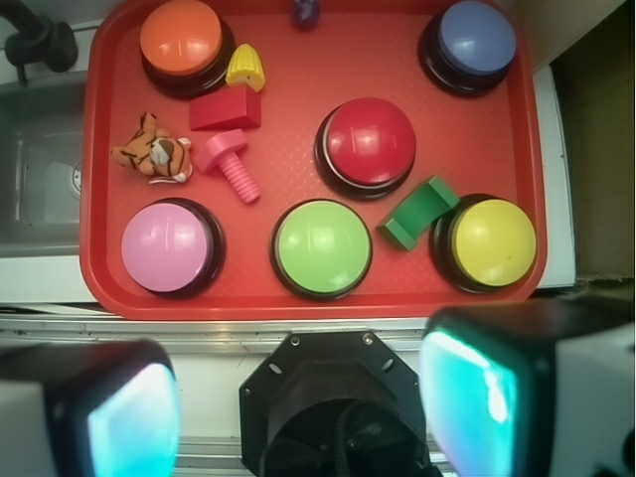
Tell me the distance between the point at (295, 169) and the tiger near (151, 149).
4.7 in.
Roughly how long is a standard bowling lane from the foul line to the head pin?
It is about 18.3 metres, or 60 feet, long.
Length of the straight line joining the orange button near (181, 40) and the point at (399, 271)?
10.6 in.
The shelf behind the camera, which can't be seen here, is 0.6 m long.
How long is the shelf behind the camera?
0.6 m
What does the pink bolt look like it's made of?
Plastic
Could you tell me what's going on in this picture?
A robot's gripper camera looks down on a red tray holding six colourful dome buttons and several small toys, including a tiger figure and a pink bolt.
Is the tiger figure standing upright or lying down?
Lying down
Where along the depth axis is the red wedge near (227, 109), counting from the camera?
10.9 in.
